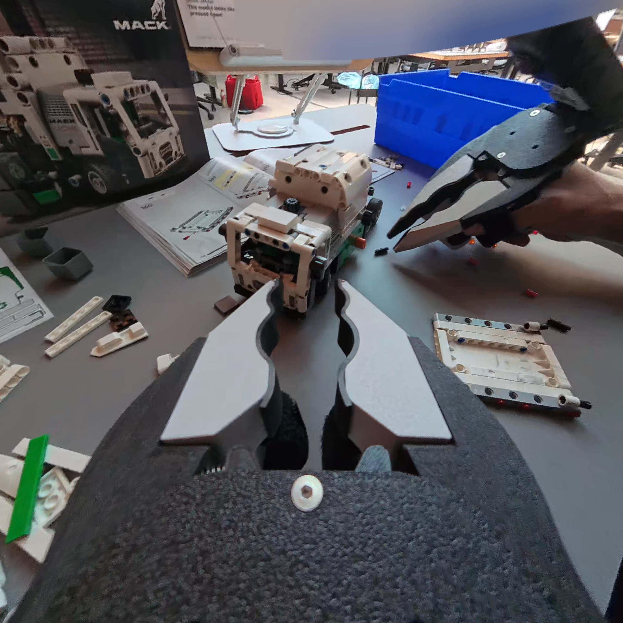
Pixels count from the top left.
[request] Find the depth of the spot at pixel (391, 175).
[A] 0.643 metres [B] 0.432 metres [C] 0.291 metres [D] 0.195 metres
[reply] B
[request] Checking: how far is the spot at pixel (616, 137) from my camera right now?
[A] 4.046 metres [B] 8.834 metres [C] 1.853 metres [D] 19.288 metres
[reply] C
[request] Is the camera more than 2.6 metres away from the spot at pixel (272, 93)?
[A] No [B] Yes
[reply] B
[request] At what distance from the camera does the spot at pixel (28, 494) appear?
[A] 0.237 metres [B] 0.133 metres [C] 0.423 metres
[reply] B
[request] Please tell me the depth of the spot at pixel (290, 96) as seen from the camera.
[A] 0.949 metres [B] 1.968 metres [C] 4.080 metres
[reply] C
[request] Can you tell how far the spot at pixel (296, 196) is from the camera?
[A] 0.215 metres [B] 0.414 metres [C] 0.797 metres
[reply] A
[request] How far away does the spot at pixel (22, 390) sit from the point where this was shot?
[A] 0.090 metres [B] 0.177 metres
[reply] B
[request] Any idea how far the spot at pixel (290, 96) is from the spot at pixel (28, 494)?
[A] 5.245 metres [B] 2.670 metres
[reply] A
